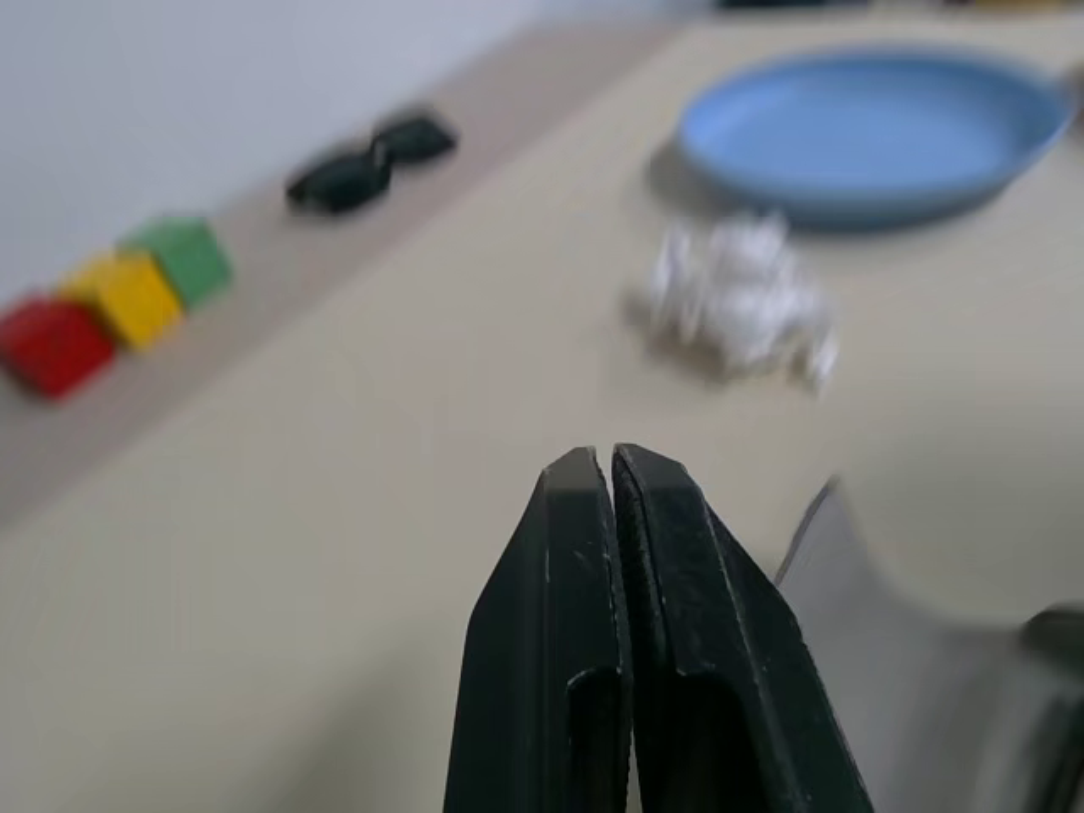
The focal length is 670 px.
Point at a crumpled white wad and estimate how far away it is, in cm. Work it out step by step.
Location: (741, 304)
Edges: (645, 281), (829, 309)
Size in pixels = sqrt((829 - 645)^2 + (309 - 281)^2) = 186 px
True size: about 7.4 cm
Distance = focal length * true size / size in pixels = 670 * 7.4 / 186 = 26.7 cm
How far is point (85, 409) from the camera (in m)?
0.334
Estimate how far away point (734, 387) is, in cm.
25.3
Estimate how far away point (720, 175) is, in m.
0.330
